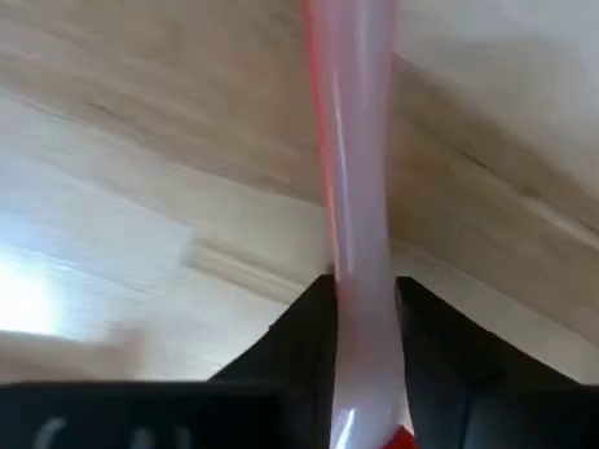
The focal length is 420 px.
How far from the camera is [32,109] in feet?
0.288

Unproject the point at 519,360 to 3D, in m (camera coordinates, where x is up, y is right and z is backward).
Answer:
(-0.021, 0.034, -0.062)

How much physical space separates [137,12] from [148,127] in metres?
0.022

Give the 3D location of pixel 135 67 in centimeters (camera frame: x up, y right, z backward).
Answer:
(3.0, -3.2, -8.4)

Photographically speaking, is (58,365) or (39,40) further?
(58,365)

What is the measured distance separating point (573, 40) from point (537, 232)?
0.046m

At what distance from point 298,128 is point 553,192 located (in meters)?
0.064

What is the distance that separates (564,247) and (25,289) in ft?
0.458

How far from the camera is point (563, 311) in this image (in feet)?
0.381

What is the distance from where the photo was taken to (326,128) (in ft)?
0.291

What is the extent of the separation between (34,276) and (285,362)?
0.258ft

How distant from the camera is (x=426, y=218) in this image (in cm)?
10.1

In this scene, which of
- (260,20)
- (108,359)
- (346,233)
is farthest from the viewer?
(108,359)

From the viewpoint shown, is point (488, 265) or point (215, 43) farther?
point (488, 265)

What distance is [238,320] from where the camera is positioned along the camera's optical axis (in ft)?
0.381

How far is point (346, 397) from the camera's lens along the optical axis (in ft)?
0.399

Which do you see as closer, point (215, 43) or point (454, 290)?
point (215, 43)

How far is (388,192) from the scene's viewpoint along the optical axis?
3.82 inches

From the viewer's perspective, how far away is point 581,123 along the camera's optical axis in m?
0.089

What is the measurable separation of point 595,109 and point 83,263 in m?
0.125

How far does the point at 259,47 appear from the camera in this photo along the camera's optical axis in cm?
8.2

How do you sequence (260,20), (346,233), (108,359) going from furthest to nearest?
1. (108,359)
2. (346,233)
3. (260,20)

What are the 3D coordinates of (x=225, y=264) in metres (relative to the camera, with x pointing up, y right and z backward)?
(-0.010, -0.018, -0.107)
